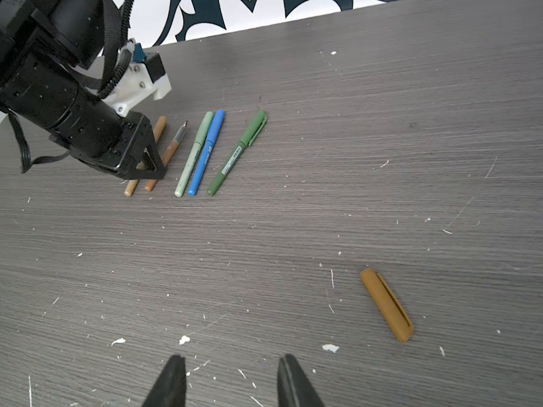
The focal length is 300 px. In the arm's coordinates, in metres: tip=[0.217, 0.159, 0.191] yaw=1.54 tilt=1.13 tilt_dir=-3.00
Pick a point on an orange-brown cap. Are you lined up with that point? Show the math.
Orange-brown cap: at (386, 305)
Going straight down, the gripper lands at: (310, 405)
Error right in the picture ≈ 0.074 m
Error up in the picture ≈ 0.063 m
Picture right, in the arm's axes = (cos(yaw), sin(yaw)) = (cos(1.54), sin(1.54)) = (0.031, 1.000)
Picture up, in the arm's axes = (-sin(yaw), cos(yaw)) = (-1.000, 0.031)
Move = error right * picture right + error up * picture up = 0.074 * (0.031, 1.000) + 0.063 * (-1.000, 0.031) = (-0.061, 0.076) m
New position = tip + move = (0.217, 0.159) + (-0.061, 0.076) = (0.156, 0.235) m
Distance to move = sqrt((-0.061)^2 + 0.076^2) = 0.097 m
Lined up (within 0.02 m)? 0.097 >= 0.02, so no
